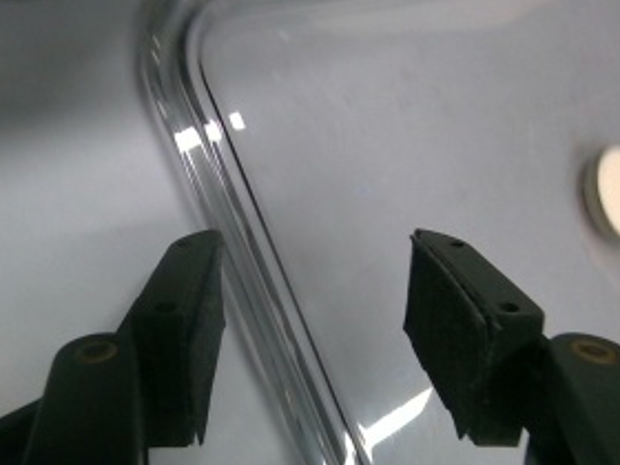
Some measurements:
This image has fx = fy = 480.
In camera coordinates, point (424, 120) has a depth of 15 centimetres.
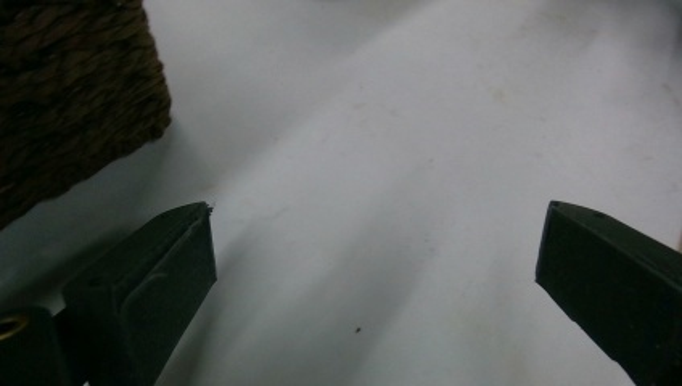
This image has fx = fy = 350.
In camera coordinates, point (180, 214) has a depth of 8 centimetres.
